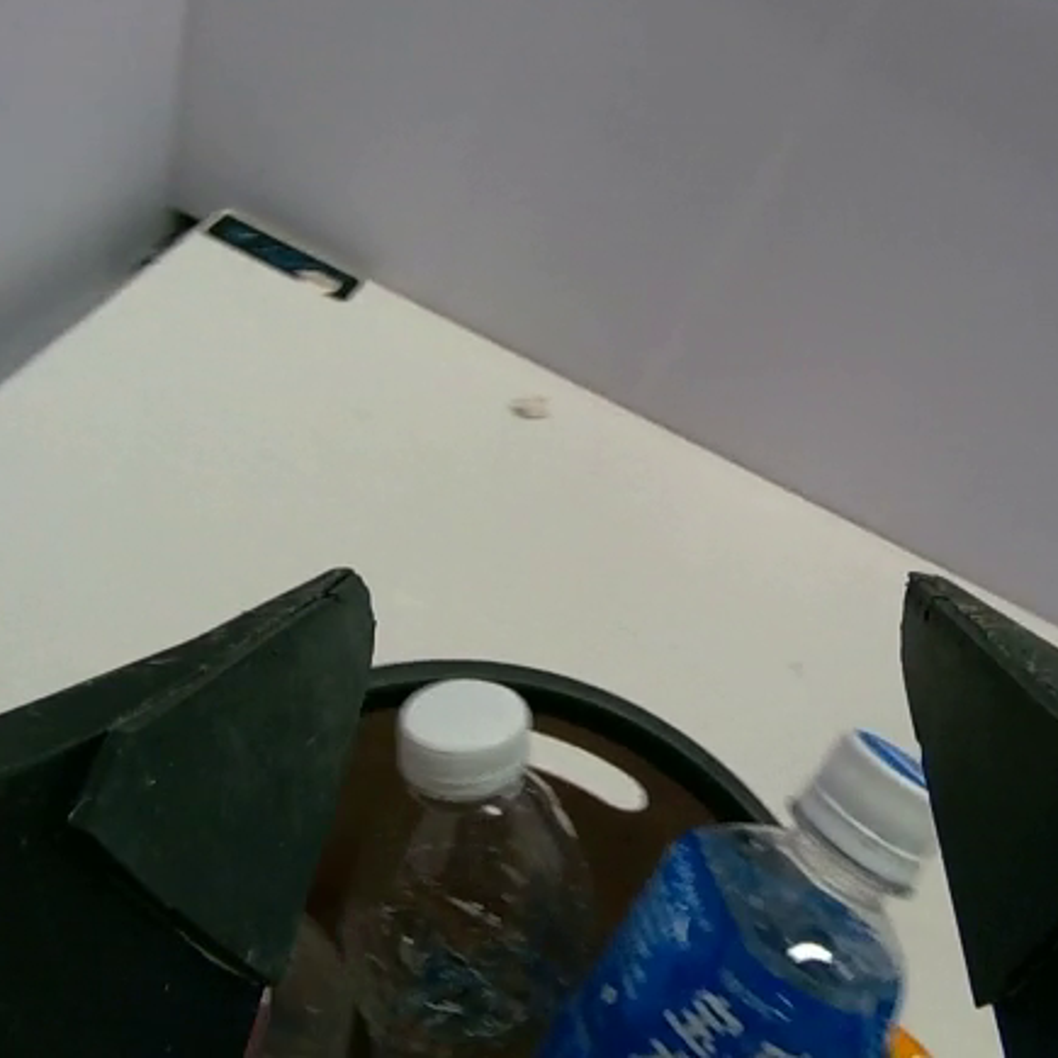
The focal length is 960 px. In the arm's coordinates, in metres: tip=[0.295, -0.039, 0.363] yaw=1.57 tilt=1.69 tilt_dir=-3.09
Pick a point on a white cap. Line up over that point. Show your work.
White cap: pixel (460, 728)
Spot straight below the gripper: (387, 932)
Gap right in the image ≈ -0.001 m
Gap up in the image ≈ 0.034 m
Image right, in the arm's axes = (cos(yaw), sin(yaw)) = (cos(1.57), sin(1.57)) = (0.001, 1.000)
Image up, in the arm's axes = (-sin(yaw), cos(yaw)) = (-1.000, 0.001)
Move = gap right · image right + gap up · image up = -0.001 · (0.001, 1.000) + 0.034 · (-1.000, 0.001) = (-0.034, -0.001) m
Target = tip + move = (0.295, -0.039) + (-0.034, -0.001) = (0.261, -0.040) m
Length of the move = √((-0.034)² + (-0.001)²) = 0.034 m
Already lined up (within 0.02 m)? 0.034 ≥ 0.02, so no
